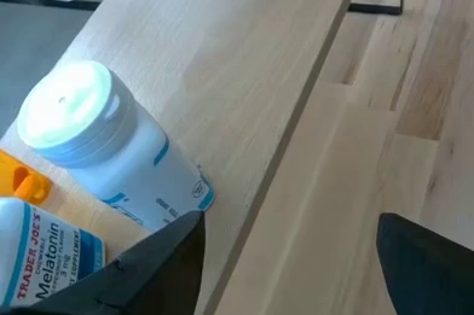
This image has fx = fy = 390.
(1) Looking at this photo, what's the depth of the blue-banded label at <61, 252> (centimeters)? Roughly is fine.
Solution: roughly 17 centimeters
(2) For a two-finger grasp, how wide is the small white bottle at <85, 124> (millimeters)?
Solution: roughly 36 millimeters
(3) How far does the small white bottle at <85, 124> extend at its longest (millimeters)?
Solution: roughly 88 millimeters
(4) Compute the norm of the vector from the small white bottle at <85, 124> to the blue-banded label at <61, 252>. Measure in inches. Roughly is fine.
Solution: roughly 3 inches
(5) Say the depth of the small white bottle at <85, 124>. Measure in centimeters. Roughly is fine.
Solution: roughly 13 centimeters
